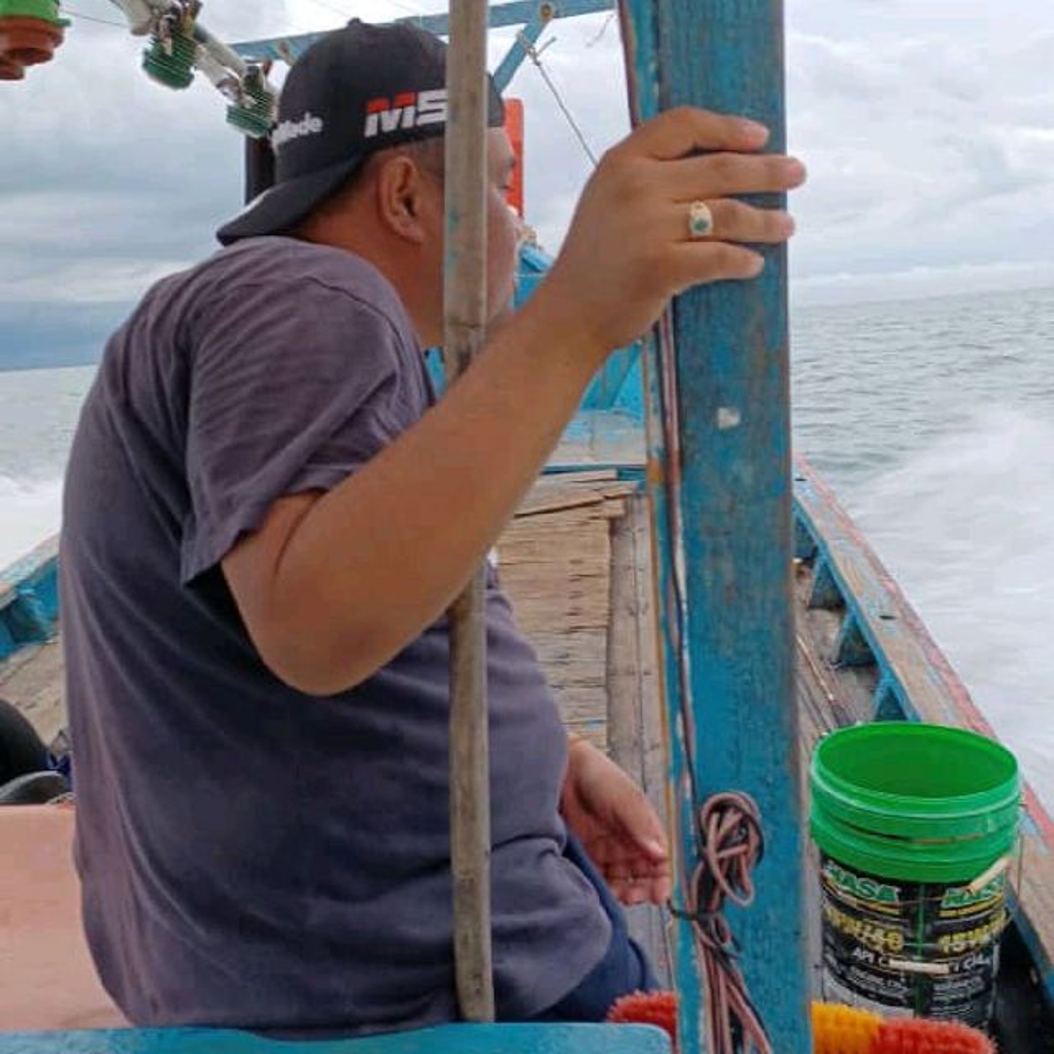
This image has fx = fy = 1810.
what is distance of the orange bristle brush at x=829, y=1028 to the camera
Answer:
Depth: 162.7 cm.
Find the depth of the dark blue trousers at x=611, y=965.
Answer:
Roughly 184.5 cm.
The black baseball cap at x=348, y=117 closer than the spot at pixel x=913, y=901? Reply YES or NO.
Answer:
YES
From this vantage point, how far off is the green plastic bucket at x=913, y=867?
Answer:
223.3 cm, roughly.
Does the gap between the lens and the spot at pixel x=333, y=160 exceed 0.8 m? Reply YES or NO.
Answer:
YES
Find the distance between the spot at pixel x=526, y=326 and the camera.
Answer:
The spot at pixel x=526, y=326 sits about 136.9 cm away.
